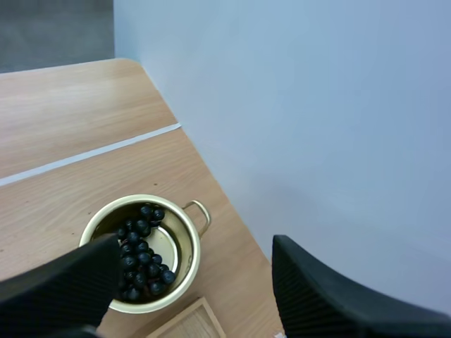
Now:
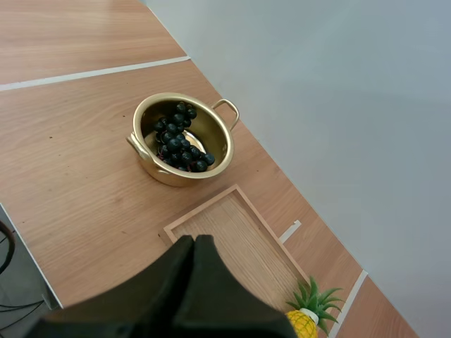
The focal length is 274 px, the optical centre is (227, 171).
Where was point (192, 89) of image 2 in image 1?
[176, 167]
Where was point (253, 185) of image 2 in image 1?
[230, 289]
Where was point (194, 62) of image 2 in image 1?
[184, 130]
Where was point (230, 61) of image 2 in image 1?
[216, 140]
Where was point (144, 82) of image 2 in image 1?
[122, 164]
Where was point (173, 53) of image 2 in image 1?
[161, 121]
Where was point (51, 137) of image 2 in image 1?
[2, 250]
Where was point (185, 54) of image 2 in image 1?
[176, 121]
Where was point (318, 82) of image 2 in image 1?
[302, 190]
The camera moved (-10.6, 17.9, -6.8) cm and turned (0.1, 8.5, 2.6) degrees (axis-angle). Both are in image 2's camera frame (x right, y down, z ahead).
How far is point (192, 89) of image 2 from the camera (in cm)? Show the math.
Same point in image 1: (176, 167)
Lens distortion: small
With the camera's turn undone = (176, 167) rotated by (-0.1, -8.5, -2.6) degrees = (132, 171)
Disparity in y = 171 - 89 = 82 px
Pixels from centre = 171 - 171 = 0 px
Depth = (focal length * move down - pixels from centre * move ahead) / disparity = (274 * 17.9 - 0 * (-6.8)) / 82 = (4904.6 - 0) / 82 = 4904.6 / 82 = 59.8 cm
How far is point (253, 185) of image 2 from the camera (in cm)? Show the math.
Same point in image 1: (230, 289)
Lens distortion: small
With the camera's turn undone = (230, 289) rotated by (-0.1, -8.5, -2.6) degrees = (195, 291)
Disparity in y = 291 - 185 = 106 px
Pixels from centre = 291 - 171 = 120 px
Depth = (focal length * move down - pixels from centre * move ahead) / disparity = (274 * 17.9 - 120 * (-6.8)) / 106 = (4904.6 - (-816)) / 106 = 5720.6 / 106 = 54.0 cm
